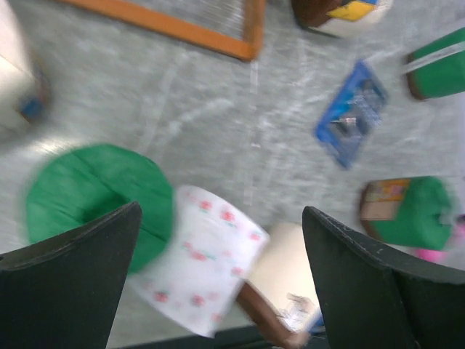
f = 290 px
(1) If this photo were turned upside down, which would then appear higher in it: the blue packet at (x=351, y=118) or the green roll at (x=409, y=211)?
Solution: the green roll
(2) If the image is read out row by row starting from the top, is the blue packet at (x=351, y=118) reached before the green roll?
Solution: yes
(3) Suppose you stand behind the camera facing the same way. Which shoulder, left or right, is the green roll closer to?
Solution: right
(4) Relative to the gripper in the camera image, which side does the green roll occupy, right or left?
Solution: right
